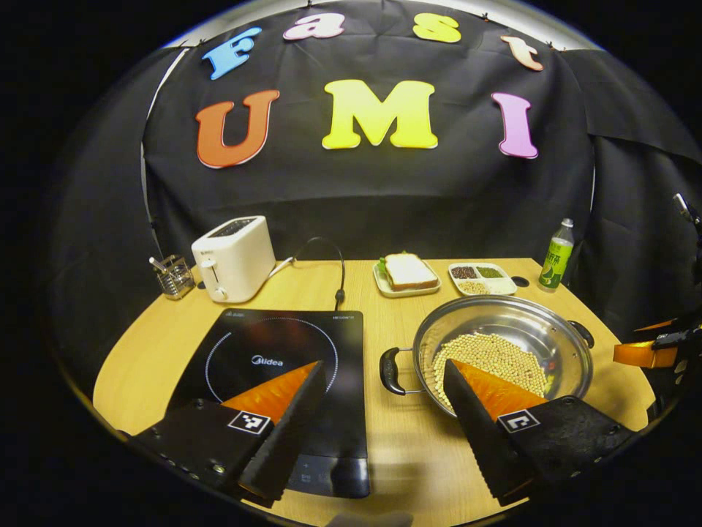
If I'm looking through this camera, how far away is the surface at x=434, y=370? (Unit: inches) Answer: 9.8
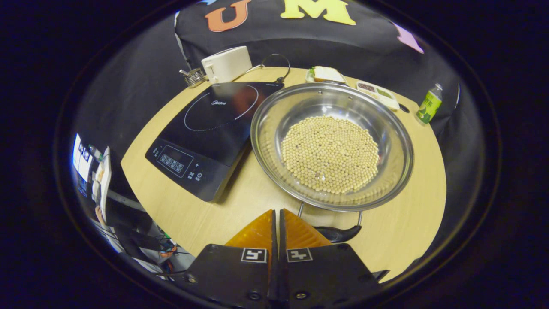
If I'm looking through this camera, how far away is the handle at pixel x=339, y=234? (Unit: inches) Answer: 5.1
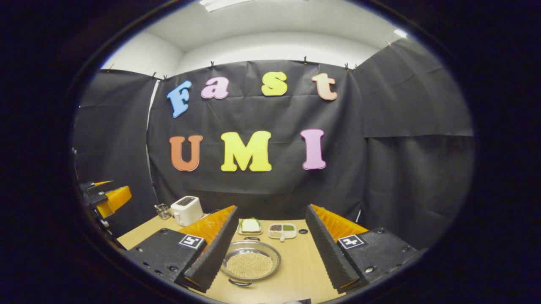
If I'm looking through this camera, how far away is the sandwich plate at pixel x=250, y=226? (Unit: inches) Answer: 26.7
